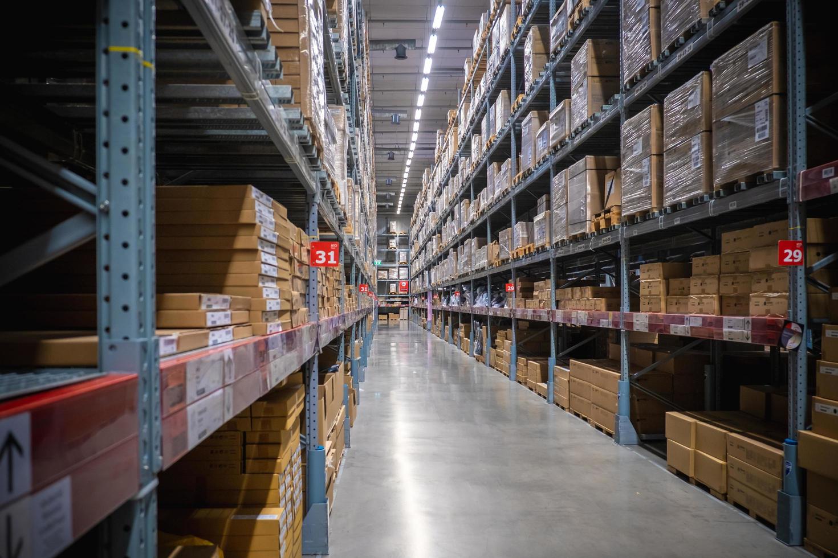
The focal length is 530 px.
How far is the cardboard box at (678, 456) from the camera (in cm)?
426.6
